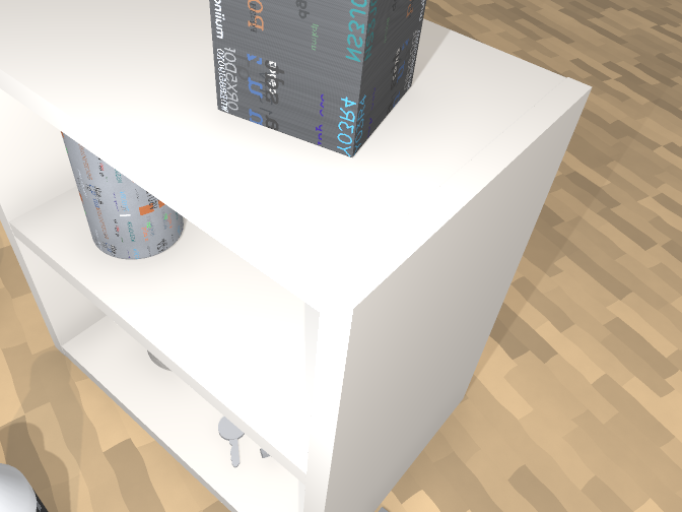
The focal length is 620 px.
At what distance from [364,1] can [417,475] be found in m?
0.415

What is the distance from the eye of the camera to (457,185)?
27.7 centimetres

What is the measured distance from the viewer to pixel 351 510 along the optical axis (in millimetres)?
422

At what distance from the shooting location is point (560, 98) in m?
0.337

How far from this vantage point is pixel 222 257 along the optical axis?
0.452m

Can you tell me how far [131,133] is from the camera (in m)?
0.286

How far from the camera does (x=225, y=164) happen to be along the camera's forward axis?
27.5 cm

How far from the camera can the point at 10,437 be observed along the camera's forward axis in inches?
20.69

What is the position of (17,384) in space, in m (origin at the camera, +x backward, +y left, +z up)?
(-0.561, 0.295, -0.117)

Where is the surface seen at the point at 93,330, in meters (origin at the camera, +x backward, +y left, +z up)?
(-0.590, 0.237, -0.072)

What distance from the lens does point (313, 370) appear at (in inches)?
15.39

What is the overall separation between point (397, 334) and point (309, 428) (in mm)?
109

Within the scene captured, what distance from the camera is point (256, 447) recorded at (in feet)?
1.707

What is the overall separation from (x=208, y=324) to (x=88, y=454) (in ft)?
0.680

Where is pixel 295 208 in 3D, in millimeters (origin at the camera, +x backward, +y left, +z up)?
(-258, 19, 20)
